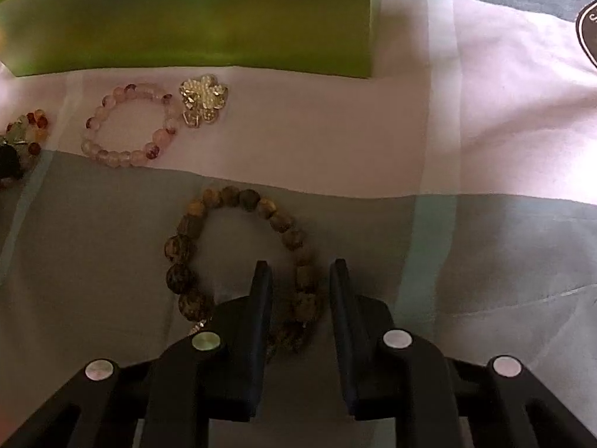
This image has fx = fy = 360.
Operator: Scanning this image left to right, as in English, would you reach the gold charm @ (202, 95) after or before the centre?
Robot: before
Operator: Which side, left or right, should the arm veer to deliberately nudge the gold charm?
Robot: left
